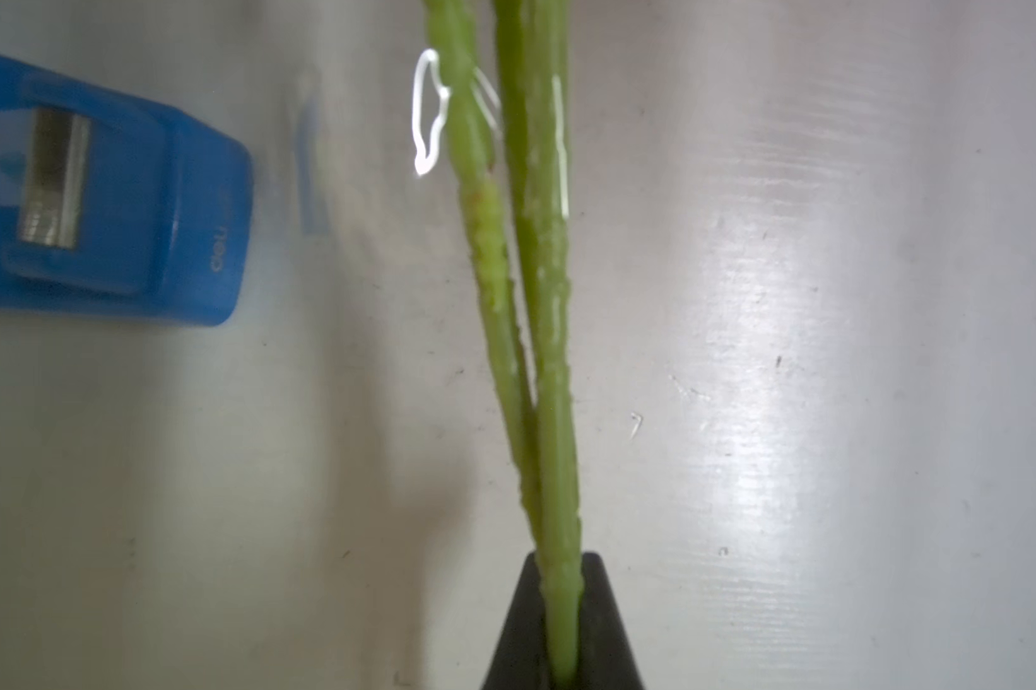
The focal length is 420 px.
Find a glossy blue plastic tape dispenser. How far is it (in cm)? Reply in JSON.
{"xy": [106, 192], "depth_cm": 8.9}
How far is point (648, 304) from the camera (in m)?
0.14
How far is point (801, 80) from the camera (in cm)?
14.6
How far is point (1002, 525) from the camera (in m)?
0.16
